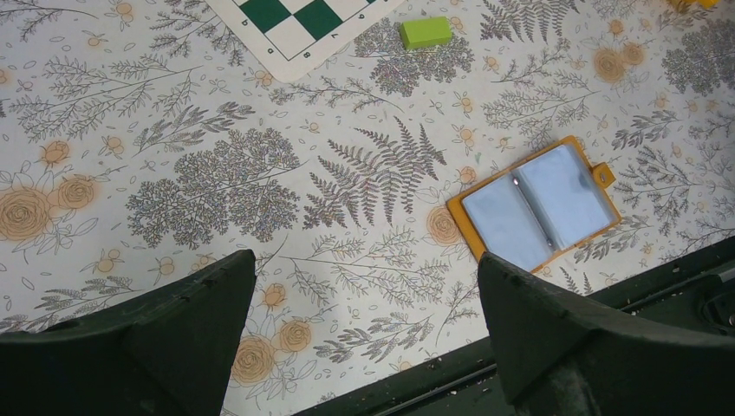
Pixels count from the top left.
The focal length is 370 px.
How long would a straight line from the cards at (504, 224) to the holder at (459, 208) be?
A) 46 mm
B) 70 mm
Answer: A) 46 mm
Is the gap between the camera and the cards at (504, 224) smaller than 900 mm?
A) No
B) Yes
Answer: B) Yes
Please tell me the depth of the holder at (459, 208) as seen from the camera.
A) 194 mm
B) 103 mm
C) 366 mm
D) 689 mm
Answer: C) 366 mm
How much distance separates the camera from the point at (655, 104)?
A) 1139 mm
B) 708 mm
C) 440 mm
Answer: C) 440 mm
